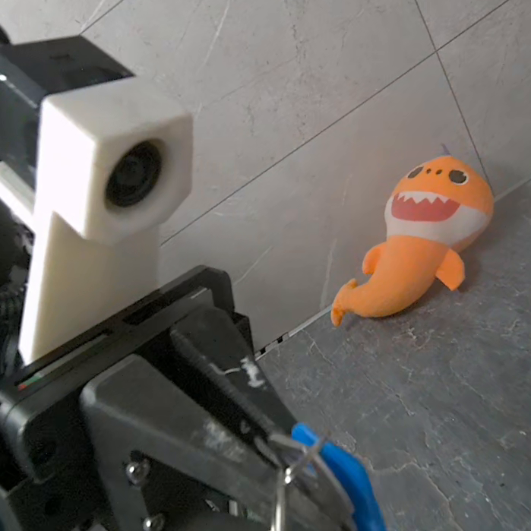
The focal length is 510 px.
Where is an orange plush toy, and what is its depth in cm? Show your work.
Position in the image: (439, 207)
Opposite edges: (384, 316), (466, 165)
Span in pixels = √((466 - 384)² + (316 - 165)²) = 172 px
Physical span ≈ 18.8 cm
Depth = focal length · physical span / span in pixels = 510 · 18.8 / 172 = 55.7 cm
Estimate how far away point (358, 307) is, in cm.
60.6
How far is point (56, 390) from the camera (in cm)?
15.2
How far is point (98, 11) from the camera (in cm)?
59.9
